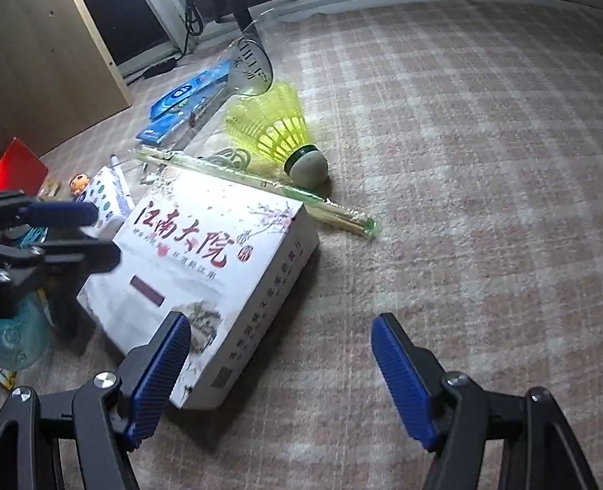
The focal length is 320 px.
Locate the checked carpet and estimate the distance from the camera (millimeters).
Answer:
[510,198], 166 millimeters

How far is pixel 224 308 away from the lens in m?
0.144

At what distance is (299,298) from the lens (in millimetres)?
176

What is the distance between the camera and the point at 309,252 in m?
0.183

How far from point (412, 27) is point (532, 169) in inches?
9.32

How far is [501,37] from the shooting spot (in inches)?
9.69

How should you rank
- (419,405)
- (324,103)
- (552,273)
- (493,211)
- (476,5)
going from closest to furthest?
(419,405)
(552,273)
(493,211)
(324,103)
(476,5)

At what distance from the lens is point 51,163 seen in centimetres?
40.7

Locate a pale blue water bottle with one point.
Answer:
(15,343)

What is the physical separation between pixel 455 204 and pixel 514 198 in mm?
42

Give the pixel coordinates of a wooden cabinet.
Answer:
(21,60)

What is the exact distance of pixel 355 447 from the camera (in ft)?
0.425

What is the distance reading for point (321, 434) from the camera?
13.7 cm

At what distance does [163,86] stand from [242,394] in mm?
419

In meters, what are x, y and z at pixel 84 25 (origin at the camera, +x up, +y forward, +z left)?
(0.301, 0.277, 0.295)

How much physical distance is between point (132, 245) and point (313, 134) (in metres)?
0.157

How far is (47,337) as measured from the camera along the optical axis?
218mm

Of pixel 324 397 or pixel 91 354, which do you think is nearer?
pixel 324 397

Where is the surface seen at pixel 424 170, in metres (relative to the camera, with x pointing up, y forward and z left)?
(0.048, 0.194, -0.081)

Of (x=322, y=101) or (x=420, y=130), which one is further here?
(x=322, y=101)
